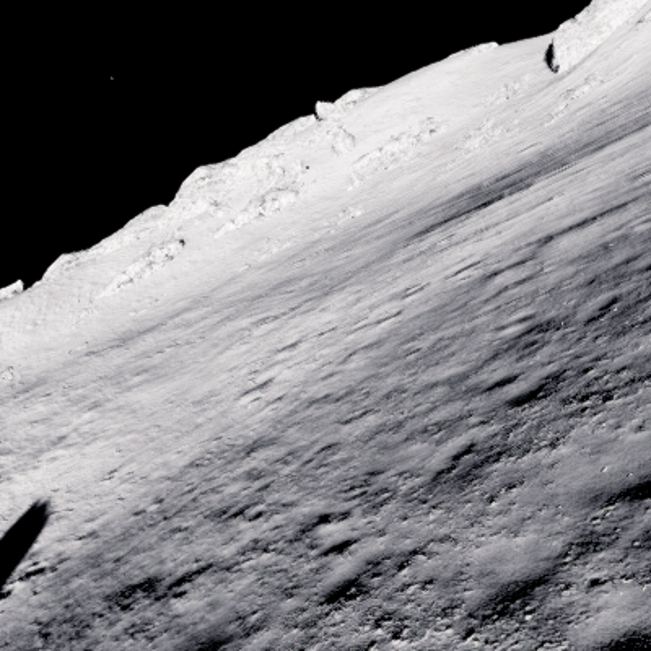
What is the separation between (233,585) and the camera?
8131mm

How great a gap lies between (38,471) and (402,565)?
2552 cm

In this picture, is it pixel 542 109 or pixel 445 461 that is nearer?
pixel 445 461

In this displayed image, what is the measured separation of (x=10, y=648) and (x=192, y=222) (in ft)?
218

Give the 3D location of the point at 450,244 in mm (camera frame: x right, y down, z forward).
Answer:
(4984, -3209, 23378)

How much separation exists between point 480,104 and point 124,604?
206ft

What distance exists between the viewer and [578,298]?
11.1 meters

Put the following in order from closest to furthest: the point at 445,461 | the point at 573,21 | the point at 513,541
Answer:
the point at 513,541
the point at 445,461
the point at 573,21

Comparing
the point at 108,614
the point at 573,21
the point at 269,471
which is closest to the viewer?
the point at 108,614

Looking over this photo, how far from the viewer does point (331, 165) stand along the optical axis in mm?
67983

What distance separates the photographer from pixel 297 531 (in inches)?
340

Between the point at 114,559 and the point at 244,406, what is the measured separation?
25.0ft

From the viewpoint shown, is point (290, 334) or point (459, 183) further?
point (459, 183)

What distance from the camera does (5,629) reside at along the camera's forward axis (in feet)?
40.7

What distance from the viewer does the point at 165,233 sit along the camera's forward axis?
7325cm

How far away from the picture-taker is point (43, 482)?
23.7 metres

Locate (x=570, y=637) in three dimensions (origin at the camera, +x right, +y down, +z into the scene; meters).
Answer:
(1.95, 2.53, 4.28)

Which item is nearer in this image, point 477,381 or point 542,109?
point 477,381

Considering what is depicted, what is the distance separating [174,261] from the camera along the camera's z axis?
64195mm

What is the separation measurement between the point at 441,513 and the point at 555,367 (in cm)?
349

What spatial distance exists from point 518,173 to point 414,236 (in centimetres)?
989

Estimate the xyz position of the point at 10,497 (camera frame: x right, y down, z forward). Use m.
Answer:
(-16.03, 8.68, 23.64)

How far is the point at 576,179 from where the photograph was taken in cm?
2255
